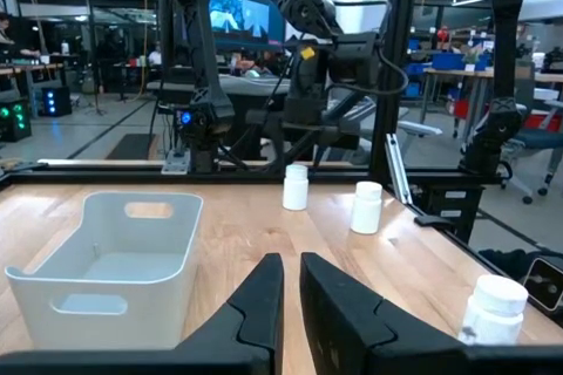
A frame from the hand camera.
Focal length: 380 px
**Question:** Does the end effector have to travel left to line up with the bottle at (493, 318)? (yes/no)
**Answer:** No

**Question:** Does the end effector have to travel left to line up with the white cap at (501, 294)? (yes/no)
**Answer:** No

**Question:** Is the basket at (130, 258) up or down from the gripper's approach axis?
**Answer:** Go down.

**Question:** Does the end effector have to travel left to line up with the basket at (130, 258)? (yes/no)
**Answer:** Yes

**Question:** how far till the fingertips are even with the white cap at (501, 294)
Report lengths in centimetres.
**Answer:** 14.7 cm in the pointing direction.

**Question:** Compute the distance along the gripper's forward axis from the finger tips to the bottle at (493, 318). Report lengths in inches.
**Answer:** The bottle at (493, 318) is 5.7 in ahead.

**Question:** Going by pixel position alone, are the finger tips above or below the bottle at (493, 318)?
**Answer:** The finger tips appear above the bottle at (493, 318) in the photo.

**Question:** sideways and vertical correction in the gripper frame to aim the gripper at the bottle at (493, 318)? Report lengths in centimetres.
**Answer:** Go 17.4 cm right and 13.0 cm down.

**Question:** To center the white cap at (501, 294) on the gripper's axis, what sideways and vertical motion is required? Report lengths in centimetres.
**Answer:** It's 17.7 cm right and 11.0 cm down.

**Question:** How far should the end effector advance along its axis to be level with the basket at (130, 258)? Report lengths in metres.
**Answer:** Around 0.326 m forward.

